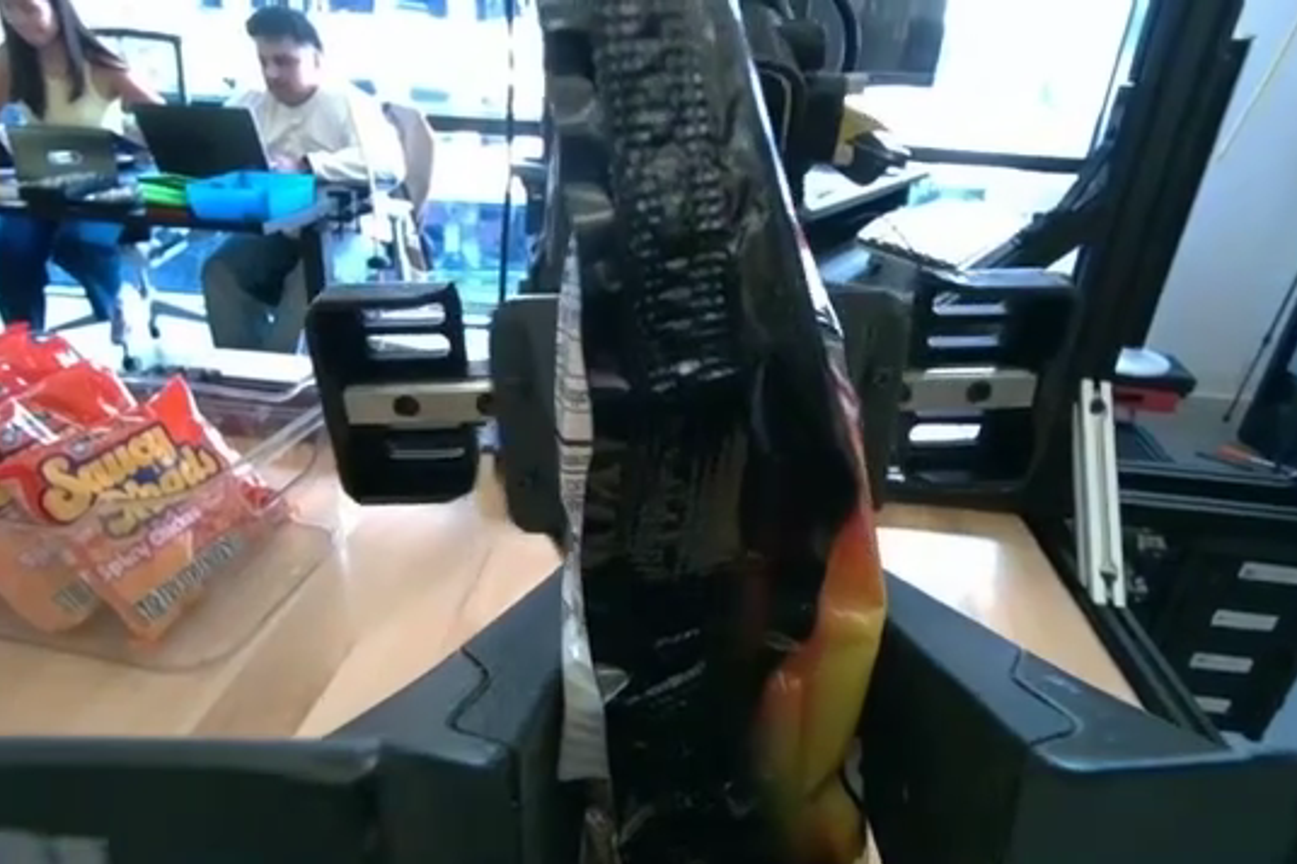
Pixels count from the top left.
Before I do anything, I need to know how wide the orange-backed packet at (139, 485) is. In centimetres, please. roughly 10.2 centimetres
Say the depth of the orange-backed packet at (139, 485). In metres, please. roughly 0.410 metres
